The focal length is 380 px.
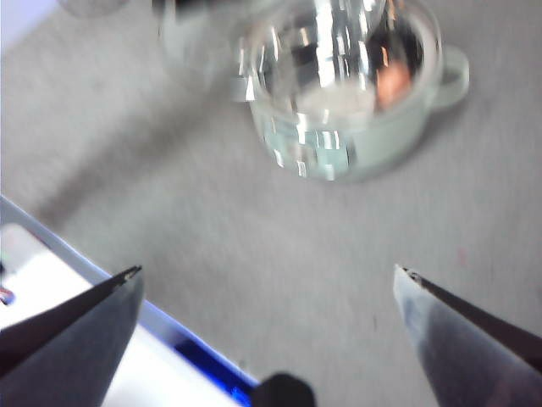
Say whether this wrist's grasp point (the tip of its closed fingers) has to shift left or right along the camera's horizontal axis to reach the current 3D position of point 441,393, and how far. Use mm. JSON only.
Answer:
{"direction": "right", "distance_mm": 46}

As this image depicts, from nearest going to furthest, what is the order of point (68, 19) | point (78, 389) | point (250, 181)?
point (78, 389)
point (250, 181)
point (68, 19)

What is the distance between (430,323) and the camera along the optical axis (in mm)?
112

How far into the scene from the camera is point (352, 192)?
1.713 feet

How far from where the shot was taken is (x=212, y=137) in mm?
600

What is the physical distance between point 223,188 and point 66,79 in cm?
40.5

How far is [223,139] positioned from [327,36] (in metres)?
0.212

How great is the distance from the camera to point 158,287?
50.6 cm

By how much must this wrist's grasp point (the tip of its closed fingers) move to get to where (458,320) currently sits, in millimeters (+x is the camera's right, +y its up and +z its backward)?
(47, -4, 35)

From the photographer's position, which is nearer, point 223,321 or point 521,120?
point 223,321

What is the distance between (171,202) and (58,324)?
0.486 m

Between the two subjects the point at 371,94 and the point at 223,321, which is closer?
the point at 223,321

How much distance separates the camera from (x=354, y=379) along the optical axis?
16.64 inches

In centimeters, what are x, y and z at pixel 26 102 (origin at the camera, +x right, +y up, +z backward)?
(-45.9, 18.3, -70.0)

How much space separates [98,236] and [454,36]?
62.2 centimetres

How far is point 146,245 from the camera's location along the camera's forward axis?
0.535m

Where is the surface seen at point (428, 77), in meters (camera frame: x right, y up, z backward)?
(0.165, 0.137, -0.422)

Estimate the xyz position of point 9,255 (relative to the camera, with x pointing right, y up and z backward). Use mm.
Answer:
(-392, -78, -560)

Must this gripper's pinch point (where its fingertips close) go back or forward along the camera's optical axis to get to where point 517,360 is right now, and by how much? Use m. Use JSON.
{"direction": "back", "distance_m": 0.054}

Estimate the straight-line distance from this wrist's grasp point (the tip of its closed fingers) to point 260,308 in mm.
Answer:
356

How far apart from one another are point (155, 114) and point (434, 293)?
609mm

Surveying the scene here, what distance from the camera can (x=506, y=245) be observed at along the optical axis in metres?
0.458

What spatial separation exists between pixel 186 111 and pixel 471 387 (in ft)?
1.984

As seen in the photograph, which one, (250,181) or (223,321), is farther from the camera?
(250,181)

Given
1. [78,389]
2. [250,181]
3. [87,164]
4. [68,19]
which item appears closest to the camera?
[78,389]

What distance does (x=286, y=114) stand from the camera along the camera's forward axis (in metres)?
0.435

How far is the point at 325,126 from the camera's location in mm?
420
